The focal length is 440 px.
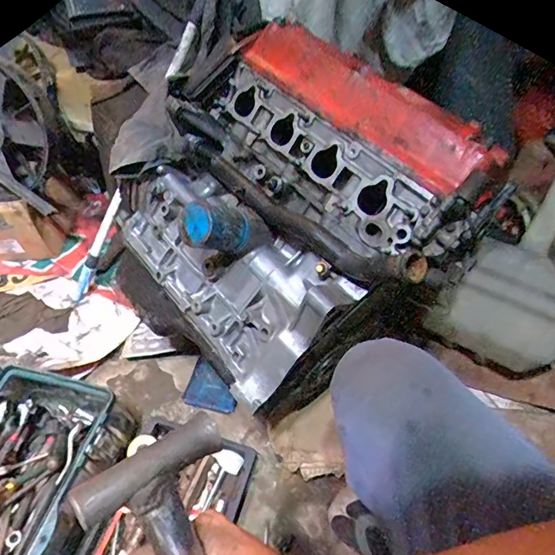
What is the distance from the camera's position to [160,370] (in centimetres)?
92.3

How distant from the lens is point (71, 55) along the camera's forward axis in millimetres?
1029

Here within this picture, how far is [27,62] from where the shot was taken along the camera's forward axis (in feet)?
3.28

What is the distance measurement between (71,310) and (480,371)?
869mm

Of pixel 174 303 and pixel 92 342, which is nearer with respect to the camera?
pixel 174 303

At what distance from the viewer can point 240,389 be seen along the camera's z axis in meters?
0.61

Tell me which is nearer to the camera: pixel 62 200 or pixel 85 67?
pixel 85 67

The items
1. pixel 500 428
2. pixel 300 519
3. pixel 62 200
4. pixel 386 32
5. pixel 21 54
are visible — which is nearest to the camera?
pixel 500 428

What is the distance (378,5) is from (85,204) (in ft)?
2.87

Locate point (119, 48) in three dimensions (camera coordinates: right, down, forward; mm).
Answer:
(-359, -519, 1000)

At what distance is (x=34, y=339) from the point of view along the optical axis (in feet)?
3.14

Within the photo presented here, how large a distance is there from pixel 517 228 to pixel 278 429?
0.60 m

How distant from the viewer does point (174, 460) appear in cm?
26.1

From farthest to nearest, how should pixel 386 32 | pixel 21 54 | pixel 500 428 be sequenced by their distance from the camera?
pixel 21 54 > pixel 386 32 > pixel 500 428

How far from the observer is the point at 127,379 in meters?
0.91

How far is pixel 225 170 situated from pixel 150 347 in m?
0.44

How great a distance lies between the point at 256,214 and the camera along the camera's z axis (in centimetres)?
68.4

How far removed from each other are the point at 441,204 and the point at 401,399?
22.6 centimetres

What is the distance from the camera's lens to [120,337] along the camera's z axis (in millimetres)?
956

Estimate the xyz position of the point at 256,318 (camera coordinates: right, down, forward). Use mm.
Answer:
(-30, 61, 653)

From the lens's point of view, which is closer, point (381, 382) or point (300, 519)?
point (381, 382)

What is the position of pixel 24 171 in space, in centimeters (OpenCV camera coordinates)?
(-58.1, -24.4, 101.4)

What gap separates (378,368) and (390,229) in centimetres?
21.9
